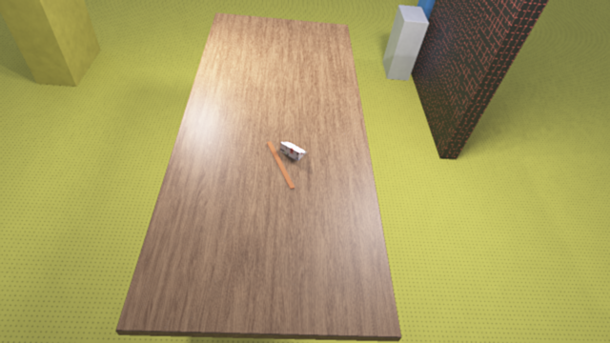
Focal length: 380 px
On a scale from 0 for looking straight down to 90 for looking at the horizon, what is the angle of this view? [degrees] 42
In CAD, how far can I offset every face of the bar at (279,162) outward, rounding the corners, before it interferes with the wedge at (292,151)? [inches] 0.5
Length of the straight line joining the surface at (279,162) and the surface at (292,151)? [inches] 1.9
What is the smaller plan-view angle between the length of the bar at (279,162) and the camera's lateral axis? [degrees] 66
